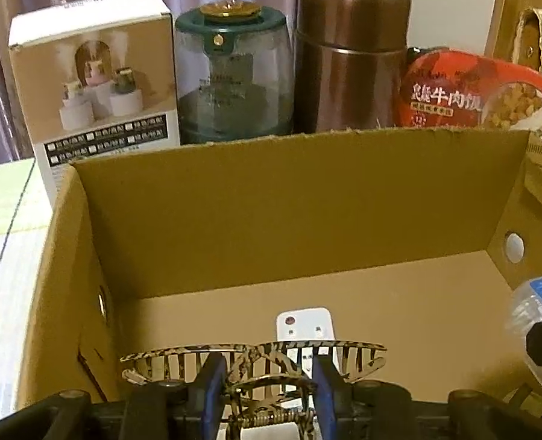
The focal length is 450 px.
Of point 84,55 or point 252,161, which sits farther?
point 84,55

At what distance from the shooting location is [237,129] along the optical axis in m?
0.413

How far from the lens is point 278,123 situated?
1.426ft

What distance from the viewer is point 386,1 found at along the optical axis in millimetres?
365

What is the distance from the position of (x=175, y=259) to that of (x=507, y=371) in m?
0.258

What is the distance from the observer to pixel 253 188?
0.286m

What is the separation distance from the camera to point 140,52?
330mm

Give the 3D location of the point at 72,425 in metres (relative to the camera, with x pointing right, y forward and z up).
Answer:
(-0.040, 0.076, -0.040)

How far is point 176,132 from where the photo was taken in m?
0.391

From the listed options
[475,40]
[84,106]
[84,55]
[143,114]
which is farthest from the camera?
[475,40]

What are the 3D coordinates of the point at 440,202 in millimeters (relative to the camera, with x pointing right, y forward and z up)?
(130, 328, 15)

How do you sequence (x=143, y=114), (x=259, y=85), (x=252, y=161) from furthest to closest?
(x=259, y=85)
(x=143, y=114)
(x=252, y=161)

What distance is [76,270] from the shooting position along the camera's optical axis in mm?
217

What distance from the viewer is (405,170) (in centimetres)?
30.2

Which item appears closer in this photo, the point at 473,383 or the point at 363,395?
the point at 363,395

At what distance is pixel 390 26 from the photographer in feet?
1.253

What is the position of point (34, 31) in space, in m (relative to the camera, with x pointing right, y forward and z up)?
(-0.184, 0.296, 0.151)

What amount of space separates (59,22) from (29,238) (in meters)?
0.199

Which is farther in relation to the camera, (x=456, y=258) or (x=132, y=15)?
(x=456, y=258)

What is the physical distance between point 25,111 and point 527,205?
1.330 ft

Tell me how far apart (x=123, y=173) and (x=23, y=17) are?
0.697 feet

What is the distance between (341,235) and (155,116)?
0.610 feet

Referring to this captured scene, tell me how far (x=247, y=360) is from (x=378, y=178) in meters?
0.202
